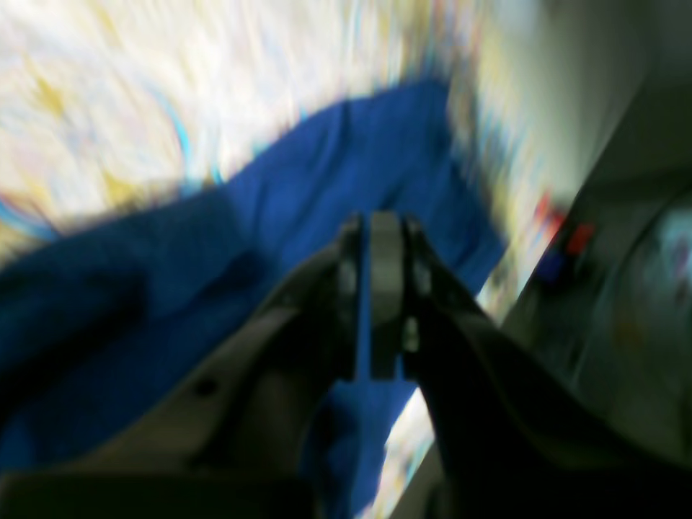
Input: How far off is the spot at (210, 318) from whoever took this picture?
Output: 0.221 m
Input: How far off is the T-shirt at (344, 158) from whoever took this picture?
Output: 0.277 m
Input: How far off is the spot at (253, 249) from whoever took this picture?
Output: 0.236 m
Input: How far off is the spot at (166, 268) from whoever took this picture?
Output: 0.207 m
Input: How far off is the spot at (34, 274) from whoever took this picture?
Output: 0.173 m
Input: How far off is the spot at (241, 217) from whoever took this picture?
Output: 0.230 m
